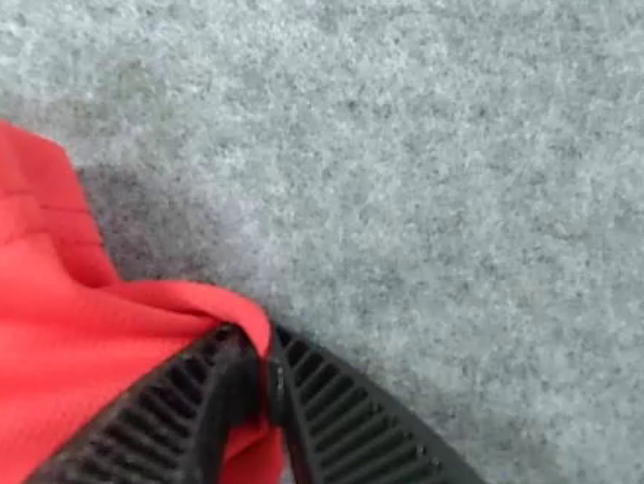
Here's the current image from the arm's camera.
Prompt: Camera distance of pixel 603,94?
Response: 5.5 in

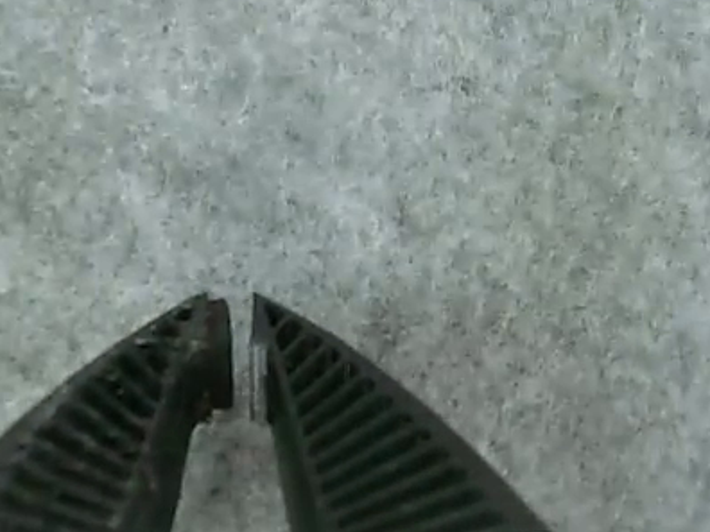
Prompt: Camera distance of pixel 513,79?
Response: 6.4 in

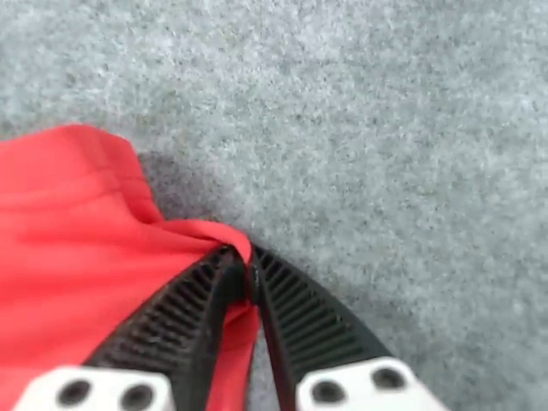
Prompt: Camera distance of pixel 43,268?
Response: 4.6 in

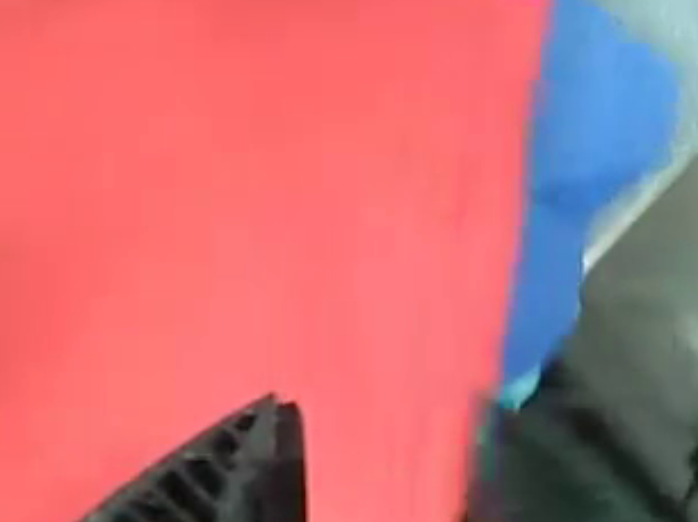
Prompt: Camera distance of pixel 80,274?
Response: 10.2 in

